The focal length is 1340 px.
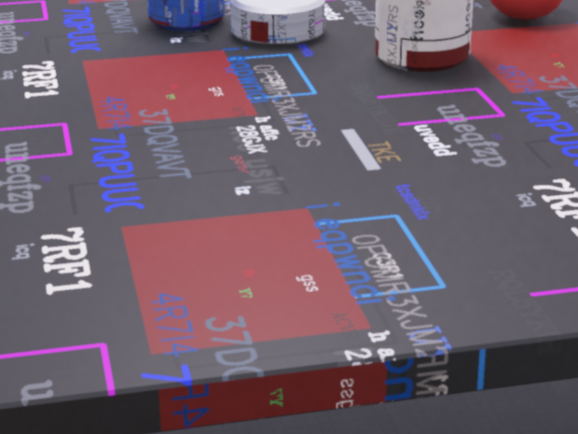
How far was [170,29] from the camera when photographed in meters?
1.224

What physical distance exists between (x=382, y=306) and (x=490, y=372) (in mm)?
74

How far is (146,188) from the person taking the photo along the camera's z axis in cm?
91.3

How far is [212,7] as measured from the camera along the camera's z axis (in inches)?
47.95

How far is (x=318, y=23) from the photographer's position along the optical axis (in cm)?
118.8

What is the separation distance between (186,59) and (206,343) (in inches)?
18.63

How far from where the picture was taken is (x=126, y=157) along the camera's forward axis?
96.2 cm

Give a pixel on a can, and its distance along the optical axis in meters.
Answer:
(278,15), 1.164 meters

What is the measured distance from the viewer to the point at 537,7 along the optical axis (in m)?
1.216

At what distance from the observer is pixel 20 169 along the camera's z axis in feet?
3.096

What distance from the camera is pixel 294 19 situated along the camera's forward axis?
1168 mm

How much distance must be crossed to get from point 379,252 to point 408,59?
0.328 m

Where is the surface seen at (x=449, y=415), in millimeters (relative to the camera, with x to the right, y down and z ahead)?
(226, 279, 1877)

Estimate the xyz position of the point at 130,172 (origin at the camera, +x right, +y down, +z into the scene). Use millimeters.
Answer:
(-111, -31, 938)
